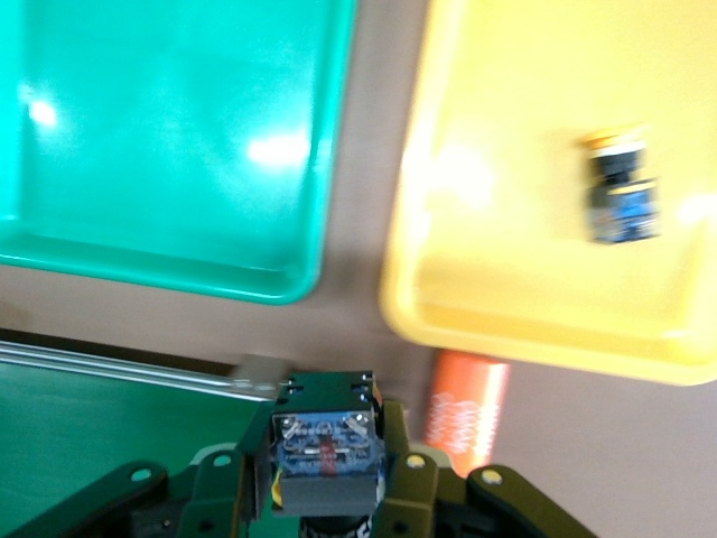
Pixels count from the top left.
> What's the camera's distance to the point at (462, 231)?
0.326 m.
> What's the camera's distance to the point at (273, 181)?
0.319 m.
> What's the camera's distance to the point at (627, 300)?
0.333 m.
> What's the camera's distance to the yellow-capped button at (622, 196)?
0.288 m.
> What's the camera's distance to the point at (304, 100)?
0.310 m.
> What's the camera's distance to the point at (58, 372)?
0.270 m.
